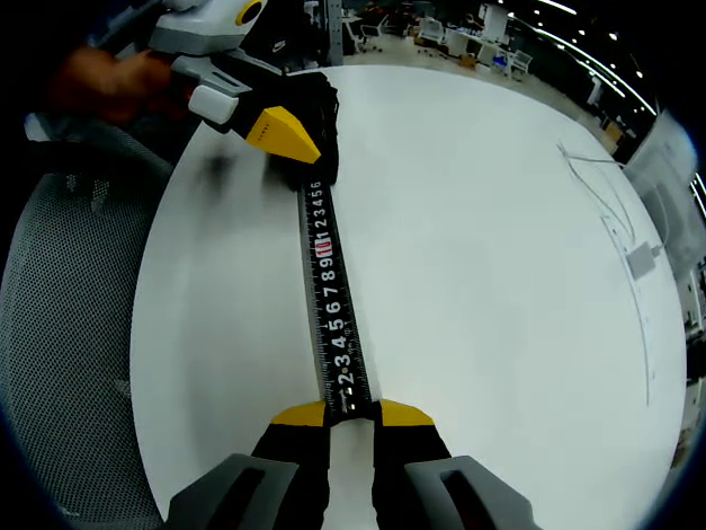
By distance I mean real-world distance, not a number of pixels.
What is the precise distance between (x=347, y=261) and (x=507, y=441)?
16.4 centimetres

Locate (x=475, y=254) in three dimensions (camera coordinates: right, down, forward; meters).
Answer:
(0.087, -0.009, 0.154)

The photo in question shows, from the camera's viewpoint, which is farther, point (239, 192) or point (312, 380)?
point (239, 192)

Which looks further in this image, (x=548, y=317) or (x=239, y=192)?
(x=239, y=192)

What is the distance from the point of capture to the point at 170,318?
0.448ft

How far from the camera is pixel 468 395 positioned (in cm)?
11.4

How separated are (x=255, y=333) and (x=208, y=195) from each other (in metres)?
0.141

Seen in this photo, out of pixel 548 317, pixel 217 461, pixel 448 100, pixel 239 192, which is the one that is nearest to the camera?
pixel 217 461

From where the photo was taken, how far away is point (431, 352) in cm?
12.7

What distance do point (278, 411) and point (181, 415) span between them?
7.6cm

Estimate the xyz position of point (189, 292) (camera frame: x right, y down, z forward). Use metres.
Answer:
(-0.121, 0.018, 0.146)

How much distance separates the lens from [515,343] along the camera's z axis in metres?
0.126

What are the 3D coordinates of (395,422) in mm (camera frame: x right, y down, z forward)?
(17, 61, 78)

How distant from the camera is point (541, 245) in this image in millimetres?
158

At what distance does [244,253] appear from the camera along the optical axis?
15.8cm

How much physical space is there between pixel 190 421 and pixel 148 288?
0.116 m

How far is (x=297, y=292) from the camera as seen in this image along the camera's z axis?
14.5 centimetres

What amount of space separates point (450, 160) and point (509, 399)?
0.663 feet

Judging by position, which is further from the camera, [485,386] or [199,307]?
[199,307]

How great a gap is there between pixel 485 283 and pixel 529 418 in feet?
0.338

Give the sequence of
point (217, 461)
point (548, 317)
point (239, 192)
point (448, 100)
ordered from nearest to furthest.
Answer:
point (217, 461) → point (548, 317) → point (239, 192) → point (448, 100)

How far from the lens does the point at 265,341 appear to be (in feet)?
0.432

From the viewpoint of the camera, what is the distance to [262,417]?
0.111m
